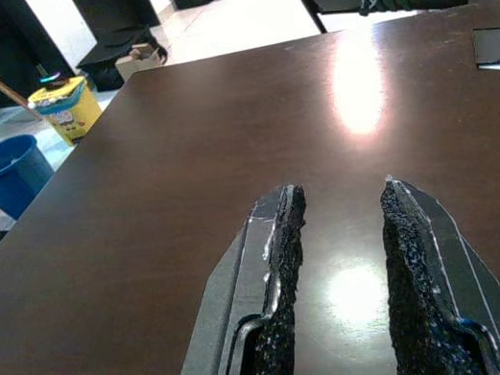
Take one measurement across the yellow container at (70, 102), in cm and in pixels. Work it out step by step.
True size ≈ 19.8 cm
Endpoints: (49, 123), (87, 86)
Size in the image = sqrt((87 - 49)^2 + (123 - 86)^2) = 53 px
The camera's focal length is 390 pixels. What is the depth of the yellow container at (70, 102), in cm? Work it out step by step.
Depth = focal length * true size / size in the image = 390 * 19.8 / 53 = 145.7 cm
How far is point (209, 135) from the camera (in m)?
0.46
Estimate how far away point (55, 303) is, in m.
0.32
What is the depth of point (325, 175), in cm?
36.2
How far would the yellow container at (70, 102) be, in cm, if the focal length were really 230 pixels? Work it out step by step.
Depth = focal length * true size / size in the image = 230 * 19.8 / 53 = 85.9 cm
